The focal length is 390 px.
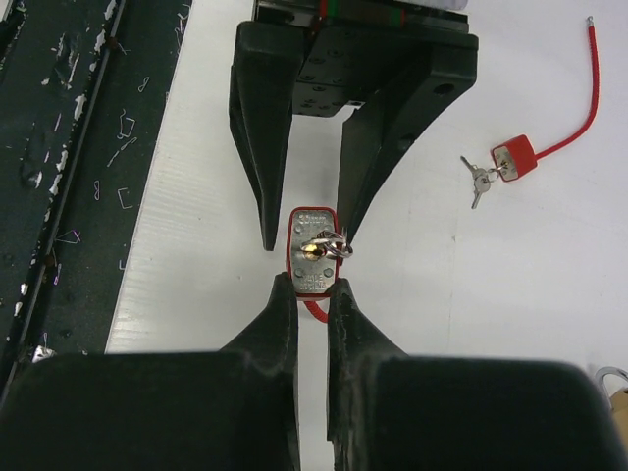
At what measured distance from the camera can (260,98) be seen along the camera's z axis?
14.1cm

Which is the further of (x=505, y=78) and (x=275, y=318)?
(x=505, y=78)

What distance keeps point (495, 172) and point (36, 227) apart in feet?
1.130

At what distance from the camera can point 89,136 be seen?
0.242 metres

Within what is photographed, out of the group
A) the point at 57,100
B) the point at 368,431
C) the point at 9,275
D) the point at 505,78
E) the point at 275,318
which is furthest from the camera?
the point at 505,78

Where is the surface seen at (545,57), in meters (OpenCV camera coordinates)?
(0.241, -0.193, 0.401)

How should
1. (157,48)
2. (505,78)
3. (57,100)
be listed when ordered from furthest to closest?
1. (505,78)
2. (157,48)
3. (57,100)

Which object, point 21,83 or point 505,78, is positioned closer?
point 21,83

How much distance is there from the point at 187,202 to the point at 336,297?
0.158m

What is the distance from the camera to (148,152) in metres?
0.253

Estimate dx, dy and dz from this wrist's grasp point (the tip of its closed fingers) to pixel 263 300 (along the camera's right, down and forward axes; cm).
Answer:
(-3.5, 2.1, 10.2)

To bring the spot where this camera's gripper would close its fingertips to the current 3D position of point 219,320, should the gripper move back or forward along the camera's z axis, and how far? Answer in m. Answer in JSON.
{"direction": "forward", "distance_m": 0.090}

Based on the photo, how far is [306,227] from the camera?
5.54 inches

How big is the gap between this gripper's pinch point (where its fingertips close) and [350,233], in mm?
72

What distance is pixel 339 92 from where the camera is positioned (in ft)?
0.606

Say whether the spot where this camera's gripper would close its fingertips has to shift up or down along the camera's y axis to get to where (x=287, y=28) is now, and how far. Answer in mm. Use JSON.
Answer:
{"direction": "up", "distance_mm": 89}

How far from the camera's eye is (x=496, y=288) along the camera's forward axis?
0.328 meters

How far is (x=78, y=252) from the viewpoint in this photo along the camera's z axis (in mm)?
230

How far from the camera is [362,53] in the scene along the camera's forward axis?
0.146m

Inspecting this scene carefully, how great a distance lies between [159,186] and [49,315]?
9.7 centimetres

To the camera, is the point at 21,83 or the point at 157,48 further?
the point at 157,48

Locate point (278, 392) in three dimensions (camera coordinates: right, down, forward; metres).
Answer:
(-0.005, 0.018, 0.046)

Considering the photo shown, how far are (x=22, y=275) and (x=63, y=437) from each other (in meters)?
0.221

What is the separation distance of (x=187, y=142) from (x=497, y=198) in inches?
10.45

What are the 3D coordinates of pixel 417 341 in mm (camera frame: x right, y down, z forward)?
(76, 77, 291)

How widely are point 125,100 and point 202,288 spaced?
13.6 cm

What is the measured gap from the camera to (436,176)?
32.2cm
